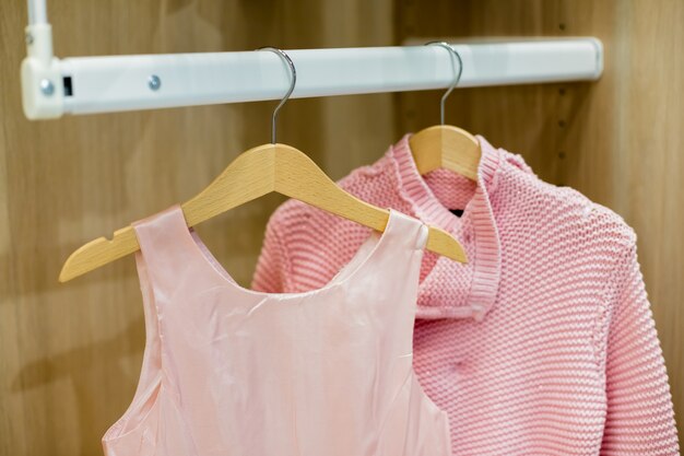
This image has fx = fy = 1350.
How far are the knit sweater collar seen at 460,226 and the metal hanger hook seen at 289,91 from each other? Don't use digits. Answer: Thirty-one centimetres.
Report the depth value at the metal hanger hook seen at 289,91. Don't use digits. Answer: One hundred forty-three centimetres.
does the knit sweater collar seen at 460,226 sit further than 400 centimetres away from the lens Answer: No.
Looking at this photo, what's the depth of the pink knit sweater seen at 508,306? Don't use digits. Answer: One hundred sixty-one centimetres.
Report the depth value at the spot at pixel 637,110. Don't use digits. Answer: One hundred seventy-five centimetres.
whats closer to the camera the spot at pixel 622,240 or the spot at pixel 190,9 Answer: The spot at pixel 622,240.
